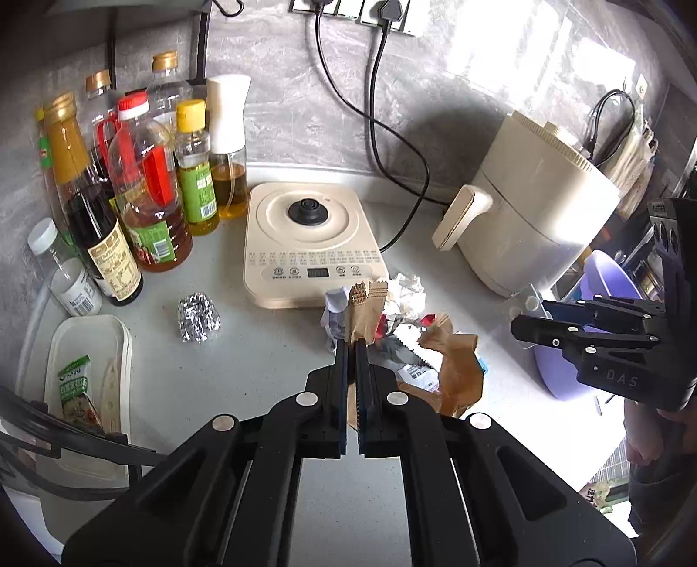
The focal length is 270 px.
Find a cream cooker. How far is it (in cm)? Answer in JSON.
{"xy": [311, 244], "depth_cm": 32.6}
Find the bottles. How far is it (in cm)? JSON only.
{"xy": [147, 196], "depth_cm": 21.1}
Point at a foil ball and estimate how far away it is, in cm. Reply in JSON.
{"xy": [198, 315], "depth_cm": 22.7}
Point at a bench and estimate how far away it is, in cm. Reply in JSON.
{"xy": [269, 366], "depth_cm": 24.7}
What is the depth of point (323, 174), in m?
0.411
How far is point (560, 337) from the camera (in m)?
0.123
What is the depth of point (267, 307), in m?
0.271
